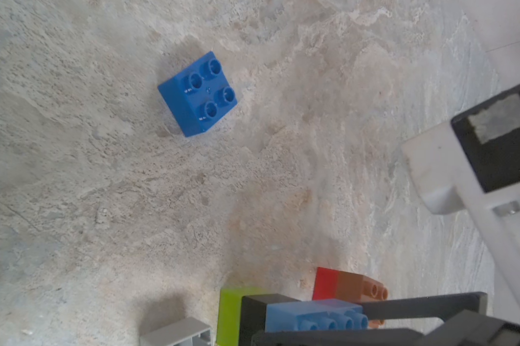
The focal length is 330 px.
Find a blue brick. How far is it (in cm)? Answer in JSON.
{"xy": [197, 93], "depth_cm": 17.2}
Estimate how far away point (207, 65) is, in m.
0.173
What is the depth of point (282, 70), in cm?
24.0
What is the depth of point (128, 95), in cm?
16.5
